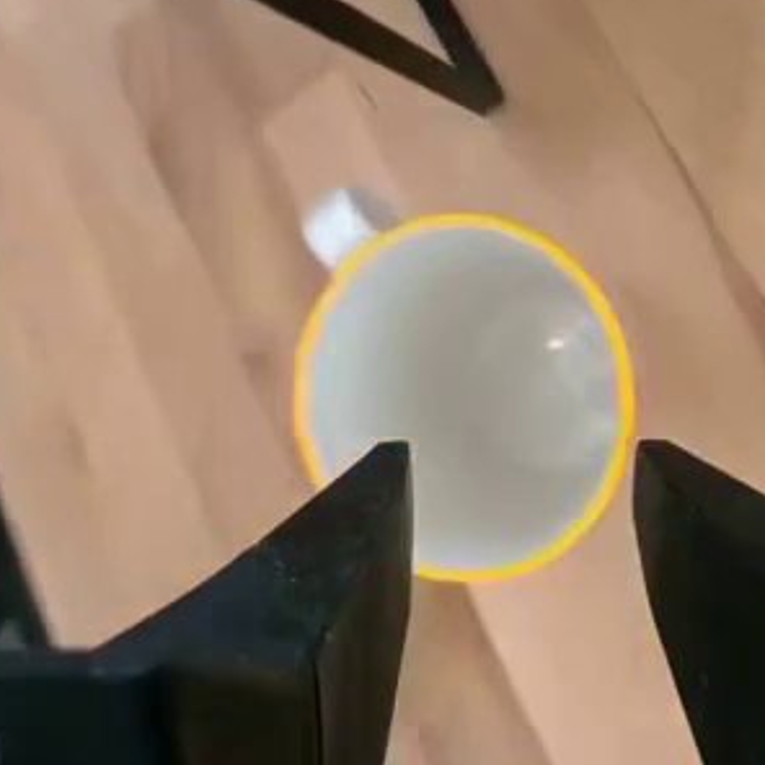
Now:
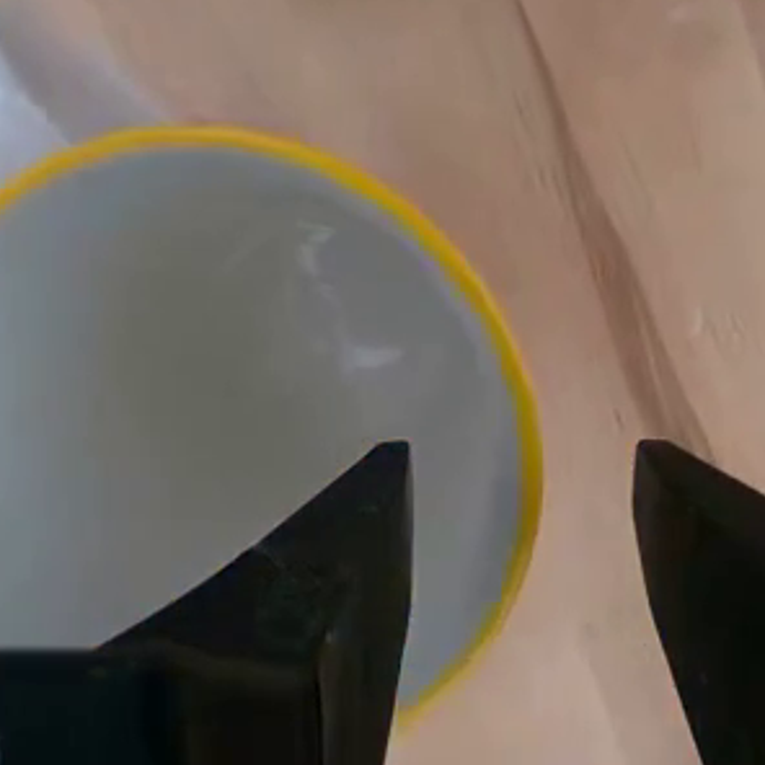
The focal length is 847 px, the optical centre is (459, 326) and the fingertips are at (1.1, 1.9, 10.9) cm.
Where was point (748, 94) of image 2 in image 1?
out of view
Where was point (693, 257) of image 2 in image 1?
out of view
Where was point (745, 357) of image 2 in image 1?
out of view
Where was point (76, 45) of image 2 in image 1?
[393, 217]
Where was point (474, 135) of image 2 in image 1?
[651, 242]
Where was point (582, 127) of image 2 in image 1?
[727, 223]
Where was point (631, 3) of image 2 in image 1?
[751, 134]
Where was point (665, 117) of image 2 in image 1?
out of view
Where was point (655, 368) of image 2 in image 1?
out of view
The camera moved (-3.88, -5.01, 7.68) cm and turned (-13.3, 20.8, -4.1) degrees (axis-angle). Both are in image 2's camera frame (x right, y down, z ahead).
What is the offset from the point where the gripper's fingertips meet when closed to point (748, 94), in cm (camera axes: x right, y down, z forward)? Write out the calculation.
Same point in image 1: out of view, so can't triangulate
Estimated depth ≈ 20.0 cm
Right of the camera = (x - centre x) · depth / focal length = (748 - 459) · 20.0 / 847 = 6.8 cm
Down from the camera = (y - centre y) · depth / focal length = (94 - 326) · 20.0 / 847 = -5.5 cm
From the fingertips = (right, down, depth) - fingertips = (6.8, -5.5, 20.0) - (1.1, 1.9, 10.9) = (5.7, -7.4, 9.1) cm
Is that point where the fingertips would close? no
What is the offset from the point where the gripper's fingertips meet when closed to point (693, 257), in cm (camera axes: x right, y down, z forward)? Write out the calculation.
Same point in image 1: out of view, so can't triangulate
Estimated depth ≈ 20.6 cm
Right of the camera = (x - centre x) · depth / focal length = (693 - 459) · 20.6 / 847 = 5.7 cm
Down from the camera = (y - centre y) · depth / focal length = (257 - 326) · 20.6 / 847 = -1.7 cm
From the fingertips = (right, down, depth) - fingertips = (5.7, -1.7, 20.6) - (1.1, 1.9, 10.9) = (4.6, -3.6, 9.7) cm
Is that point where the fingertips would close? no
